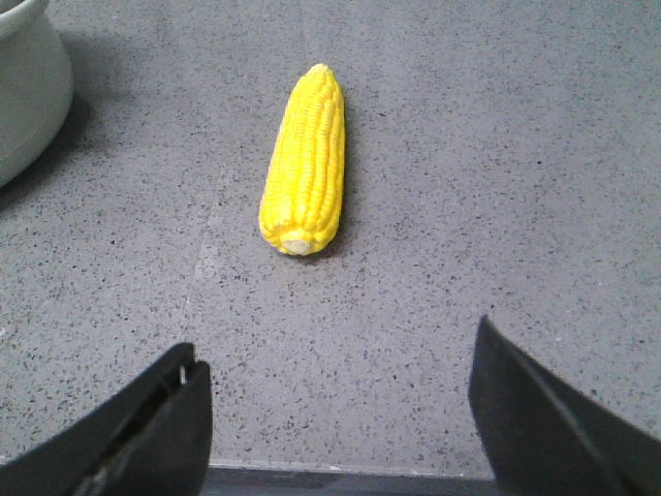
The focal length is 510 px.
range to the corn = 305 millimeters
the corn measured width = 48 millimeters
